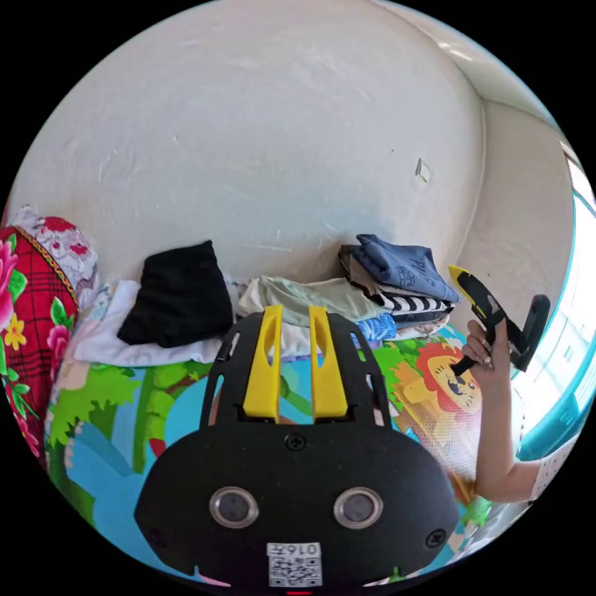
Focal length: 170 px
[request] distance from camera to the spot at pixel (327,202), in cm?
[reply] Approximately 68.4 cm
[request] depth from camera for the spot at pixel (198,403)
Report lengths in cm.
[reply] Approximately 28.7 cm
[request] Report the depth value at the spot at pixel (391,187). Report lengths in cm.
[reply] Approximately 73.8 cm
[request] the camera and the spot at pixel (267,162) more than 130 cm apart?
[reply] No
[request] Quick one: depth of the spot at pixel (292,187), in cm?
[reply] Approximately 59.6 cm
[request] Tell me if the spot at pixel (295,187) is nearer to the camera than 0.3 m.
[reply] No
